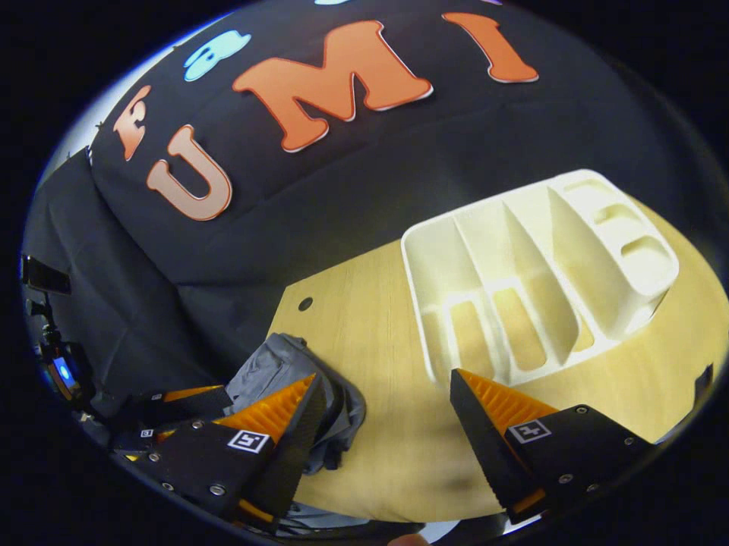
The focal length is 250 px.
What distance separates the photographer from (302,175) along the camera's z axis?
53.8cm

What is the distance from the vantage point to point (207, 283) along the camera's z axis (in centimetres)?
84.7

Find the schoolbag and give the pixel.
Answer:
(301, 371)

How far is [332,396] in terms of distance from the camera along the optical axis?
1.119 feet

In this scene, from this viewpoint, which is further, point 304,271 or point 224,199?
point 304,271

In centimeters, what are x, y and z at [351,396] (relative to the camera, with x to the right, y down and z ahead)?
(-2.3, 23.3, 35.5)

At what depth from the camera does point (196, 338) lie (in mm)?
823

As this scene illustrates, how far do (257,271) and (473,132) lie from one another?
2.664 ft

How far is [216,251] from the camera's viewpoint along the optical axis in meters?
0.73

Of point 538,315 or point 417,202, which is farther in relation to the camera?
point 417,202

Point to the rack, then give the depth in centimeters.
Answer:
(534, 273), 29.8 centimeters

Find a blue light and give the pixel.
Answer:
[64,371]

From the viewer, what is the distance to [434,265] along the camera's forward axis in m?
0.38

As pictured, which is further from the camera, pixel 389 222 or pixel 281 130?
pixel 389 222

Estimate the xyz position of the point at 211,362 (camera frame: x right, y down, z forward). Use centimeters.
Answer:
(-66.6, 42.9, 82.9)

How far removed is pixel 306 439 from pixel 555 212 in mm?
432

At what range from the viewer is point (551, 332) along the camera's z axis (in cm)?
26.3

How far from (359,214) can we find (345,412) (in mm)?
529

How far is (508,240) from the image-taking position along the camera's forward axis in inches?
13.42

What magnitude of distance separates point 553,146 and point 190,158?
96.3cm
